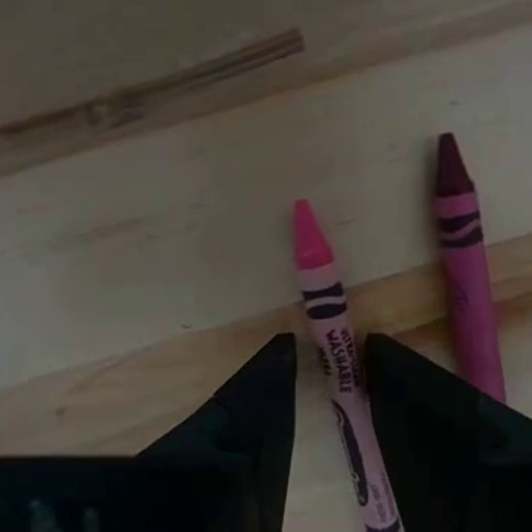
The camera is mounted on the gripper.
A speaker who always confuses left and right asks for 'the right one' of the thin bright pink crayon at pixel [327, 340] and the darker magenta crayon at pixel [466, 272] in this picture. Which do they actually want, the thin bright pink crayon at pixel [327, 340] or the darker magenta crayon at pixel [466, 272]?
the thin bright pink crayon
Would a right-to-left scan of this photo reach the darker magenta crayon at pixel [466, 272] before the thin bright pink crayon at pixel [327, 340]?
yes
